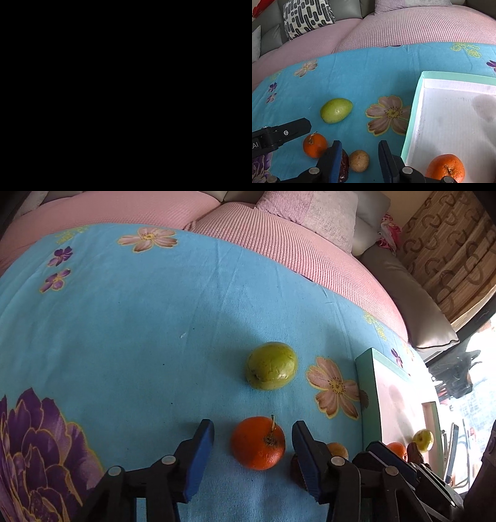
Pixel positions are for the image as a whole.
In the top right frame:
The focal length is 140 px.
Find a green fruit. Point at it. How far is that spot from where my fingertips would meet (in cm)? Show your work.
Where the fingertips would meet: at (359, 147), depth ≈ 12.9 cm
Green fruit: at (336, 110), depth ≈ 20.6 cm
Ahead = object depth − fingertip depth = 20.6 − 12.9 = 7.7 cm
Right of the fingertips ≈ -3.4 cm
Down from the fingertips ≈ -3.4 cm
Straight-line distance = √(ahead² + right² + down²) = √(7.7² + (-3.4)² + (-3.4)²) = 9.1 cm
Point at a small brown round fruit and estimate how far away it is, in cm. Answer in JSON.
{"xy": [358, 161], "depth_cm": 14.8}
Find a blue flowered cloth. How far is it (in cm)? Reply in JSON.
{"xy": [359, 79], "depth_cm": 27.1}
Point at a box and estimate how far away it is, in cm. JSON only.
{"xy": [414, 111], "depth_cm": 15.2}
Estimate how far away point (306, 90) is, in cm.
31.3
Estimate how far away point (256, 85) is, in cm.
68.3
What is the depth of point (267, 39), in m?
1.04
